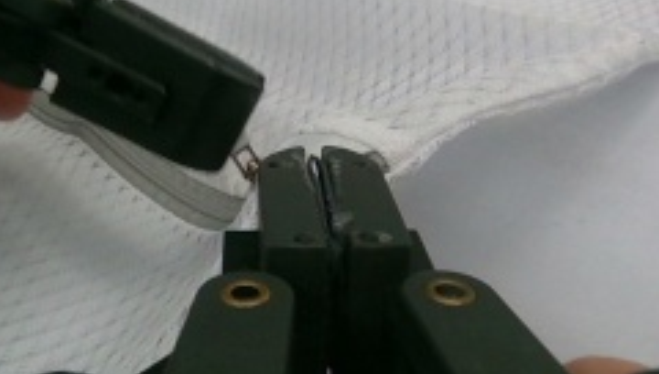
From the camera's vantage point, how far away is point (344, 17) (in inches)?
9.38

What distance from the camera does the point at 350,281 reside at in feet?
0.271

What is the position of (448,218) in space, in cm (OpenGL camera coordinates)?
(3.5, -0.9, -17.9)

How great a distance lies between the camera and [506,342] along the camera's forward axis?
6.7 cm

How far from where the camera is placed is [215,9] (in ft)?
0.856

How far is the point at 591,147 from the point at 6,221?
0.194 meters

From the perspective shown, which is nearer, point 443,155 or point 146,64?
point 146,64

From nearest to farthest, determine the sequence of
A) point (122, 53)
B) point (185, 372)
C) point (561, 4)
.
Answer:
1. point (185, 372)
2. point (122, 53)
3. point (561, 4)

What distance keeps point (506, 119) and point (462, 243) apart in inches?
2.20

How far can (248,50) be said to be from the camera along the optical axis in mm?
244

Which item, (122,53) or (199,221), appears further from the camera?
(199,221)

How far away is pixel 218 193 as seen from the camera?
178 millimetres

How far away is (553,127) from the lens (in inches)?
8.01

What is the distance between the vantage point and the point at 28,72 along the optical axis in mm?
130

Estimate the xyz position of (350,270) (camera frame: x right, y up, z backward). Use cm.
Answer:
(0.3, -1.1, -8.2)

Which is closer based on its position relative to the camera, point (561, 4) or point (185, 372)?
point (185, 372)

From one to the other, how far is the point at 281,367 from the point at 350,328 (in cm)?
2.4

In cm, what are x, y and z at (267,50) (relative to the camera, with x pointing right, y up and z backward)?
(-2.6, 5.5, -24.2)

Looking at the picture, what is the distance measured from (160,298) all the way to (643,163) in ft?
0.500

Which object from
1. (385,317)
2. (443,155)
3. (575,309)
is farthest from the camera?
(443,155)

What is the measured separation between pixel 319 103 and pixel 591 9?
121 mm

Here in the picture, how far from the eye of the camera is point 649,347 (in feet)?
0.496
